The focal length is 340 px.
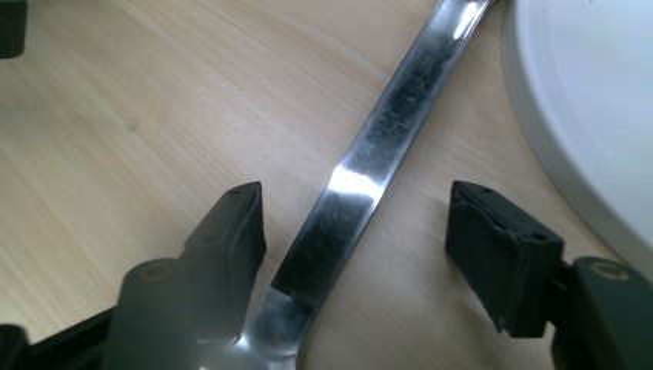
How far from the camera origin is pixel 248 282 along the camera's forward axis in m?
0.080

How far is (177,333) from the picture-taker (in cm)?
4.8

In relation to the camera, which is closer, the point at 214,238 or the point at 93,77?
the point at 214,238

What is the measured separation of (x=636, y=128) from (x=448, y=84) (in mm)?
59

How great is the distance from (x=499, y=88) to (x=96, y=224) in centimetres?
15.6

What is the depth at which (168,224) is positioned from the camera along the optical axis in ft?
0.386

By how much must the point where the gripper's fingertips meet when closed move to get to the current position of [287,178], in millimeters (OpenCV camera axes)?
(-23, -9, 7)

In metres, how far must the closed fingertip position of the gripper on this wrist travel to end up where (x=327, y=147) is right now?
0.024

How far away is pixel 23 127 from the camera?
0.137 m

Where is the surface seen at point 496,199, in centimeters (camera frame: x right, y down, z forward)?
(4.1, 0.4, 8.1)

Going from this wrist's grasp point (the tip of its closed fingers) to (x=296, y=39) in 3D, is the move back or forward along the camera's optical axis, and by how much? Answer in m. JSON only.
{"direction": "forward", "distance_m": 0.028}

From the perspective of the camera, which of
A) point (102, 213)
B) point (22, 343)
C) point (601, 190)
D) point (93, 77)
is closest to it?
point (22, 343)

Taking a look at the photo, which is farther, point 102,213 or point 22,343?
point 102,213

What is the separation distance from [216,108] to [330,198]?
63 millimetres

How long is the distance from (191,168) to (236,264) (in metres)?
0.065

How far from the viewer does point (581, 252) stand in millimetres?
103

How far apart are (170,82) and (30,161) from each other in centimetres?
6.2

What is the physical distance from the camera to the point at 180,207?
119mm

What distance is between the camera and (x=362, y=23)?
13.9 centimetres

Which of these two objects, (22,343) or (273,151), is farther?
(273,151)

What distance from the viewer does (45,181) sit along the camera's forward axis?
0.417 feet

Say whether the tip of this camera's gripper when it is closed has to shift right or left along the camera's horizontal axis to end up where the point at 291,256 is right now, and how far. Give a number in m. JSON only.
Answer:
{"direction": "left", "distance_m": 0.018}

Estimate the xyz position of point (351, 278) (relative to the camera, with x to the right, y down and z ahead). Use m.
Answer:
(0.008, 0.030, 0.107)

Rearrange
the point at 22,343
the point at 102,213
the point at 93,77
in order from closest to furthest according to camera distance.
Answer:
the point at 22,343, the point at 102,213, the point at 93,77

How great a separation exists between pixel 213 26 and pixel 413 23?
0.282 feet

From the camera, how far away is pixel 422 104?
10.9 cm

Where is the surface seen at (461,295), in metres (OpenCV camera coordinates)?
(0.042, 0.034, 0.102)
